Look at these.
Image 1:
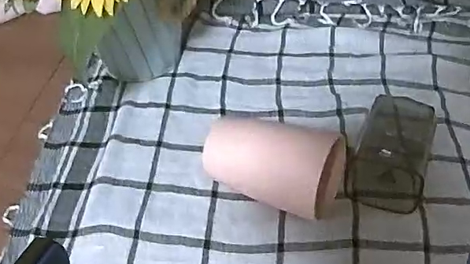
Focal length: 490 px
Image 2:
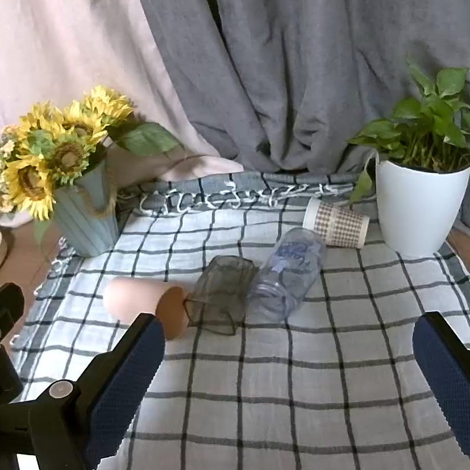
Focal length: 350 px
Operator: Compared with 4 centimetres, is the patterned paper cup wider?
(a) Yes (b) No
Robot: a
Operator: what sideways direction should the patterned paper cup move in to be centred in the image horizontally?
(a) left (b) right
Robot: a
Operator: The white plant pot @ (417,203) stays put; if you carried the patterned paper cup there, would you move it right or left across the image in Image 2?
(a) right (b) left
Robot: a
